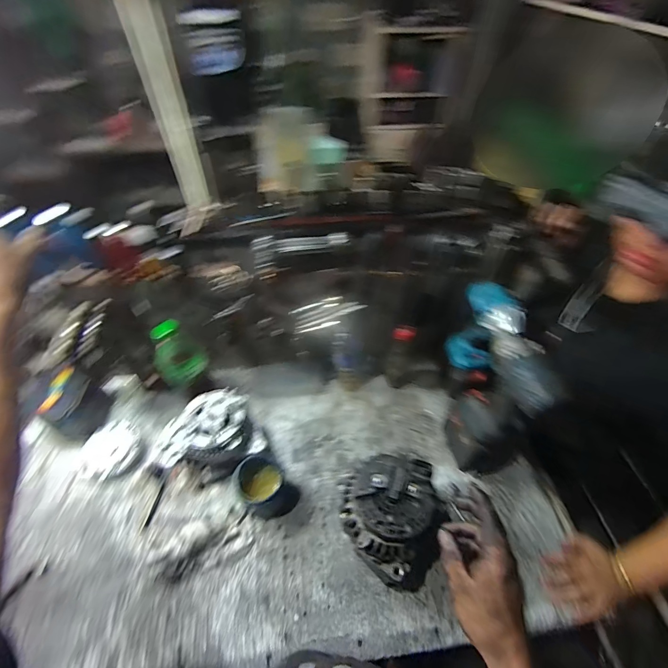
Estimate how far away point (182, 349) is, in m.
0.63
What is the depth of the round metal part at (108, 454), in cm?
71.7
